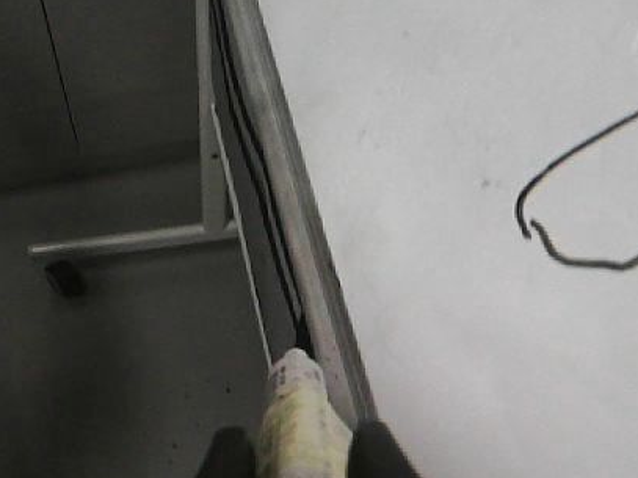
- Let me check the distance from the white marker at [300, 458] to pixel [58, 287].
- approx. 128.3 cm
- Let me check the distance from pixel [478, 311] to pixel [497, 58].
- approx. 9.3 cm
- Let me check the distance from pixel [91, 168] to pixel [199, 386].
- approx. 44.3 cm
